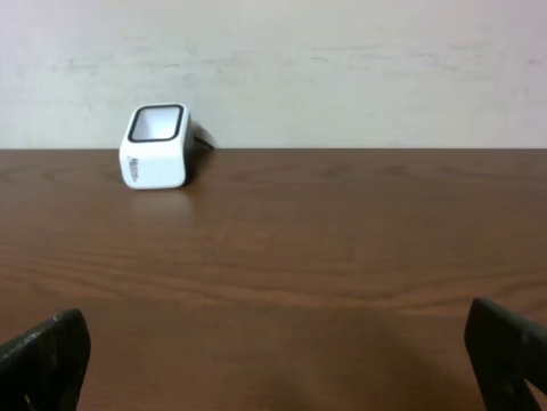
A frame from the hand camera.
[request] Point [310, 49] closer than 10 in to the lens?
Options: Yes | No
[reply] No
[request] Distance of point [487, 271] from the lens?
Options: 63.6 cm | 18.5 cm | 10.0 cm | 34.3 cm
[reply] 34.3 cm
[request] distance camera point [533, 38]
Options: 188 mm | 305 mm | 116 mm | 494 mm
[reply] 494 mm
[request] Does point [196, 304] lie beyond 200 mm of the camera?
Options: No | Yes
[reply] Yes
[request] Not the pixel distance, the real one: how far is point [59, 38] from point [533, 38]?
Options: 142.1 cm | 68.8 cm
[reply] 68.8 cm
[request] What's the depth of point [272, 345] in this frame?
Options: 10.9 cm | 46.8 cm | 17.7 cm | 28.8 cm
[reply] 28.8 cm
